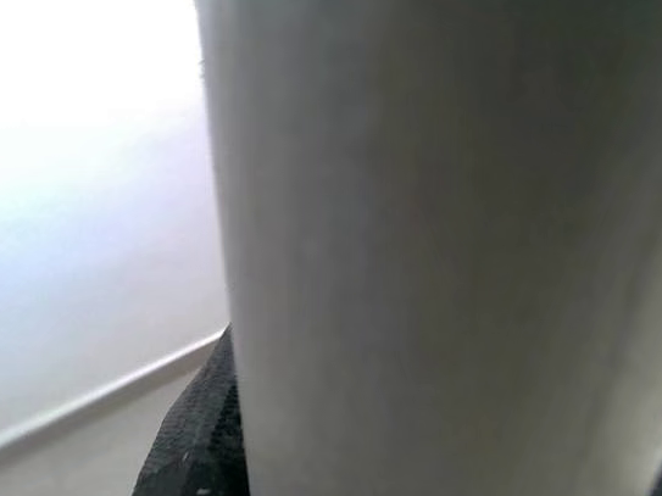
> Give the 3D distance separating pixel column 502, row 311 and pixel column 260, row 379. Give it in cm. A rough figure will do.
about 3 cm
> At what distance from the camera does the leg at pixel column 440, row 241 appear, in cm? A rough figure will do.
about 5 cm
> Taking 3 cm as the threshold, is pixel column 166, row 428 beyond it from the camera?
yes
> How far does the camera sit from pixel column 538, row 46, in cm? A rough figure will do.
about 5 cm
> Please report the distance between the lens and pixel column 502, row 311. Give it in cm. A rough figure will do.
about 5 cm
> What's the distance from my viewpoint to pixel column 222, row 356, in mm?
about 76 mm
